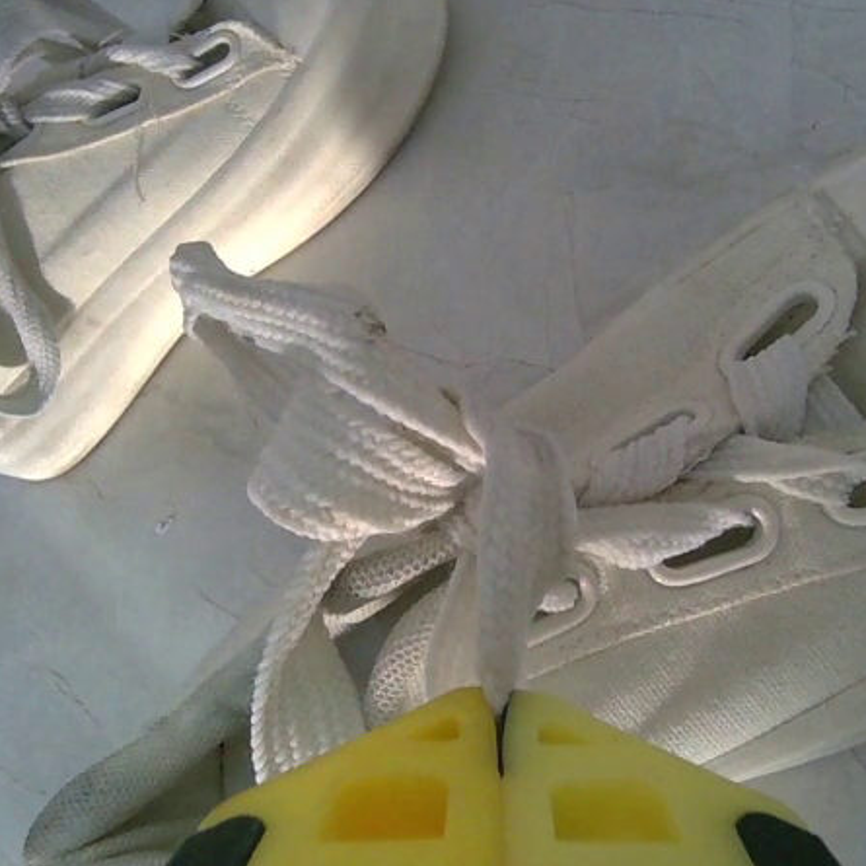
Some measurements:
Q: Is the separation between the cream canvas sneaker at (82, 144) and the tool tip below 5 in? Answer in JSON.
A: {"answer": false}
